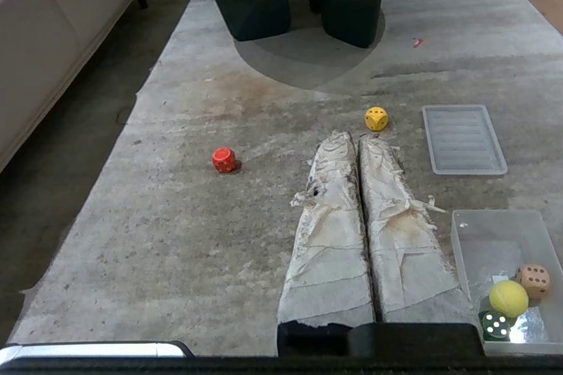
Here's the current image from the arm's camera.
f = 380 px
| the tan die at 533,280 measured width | 2.2 in |
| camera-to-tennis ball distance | 26.8 in |
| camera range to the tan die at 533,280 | 27.7 in |
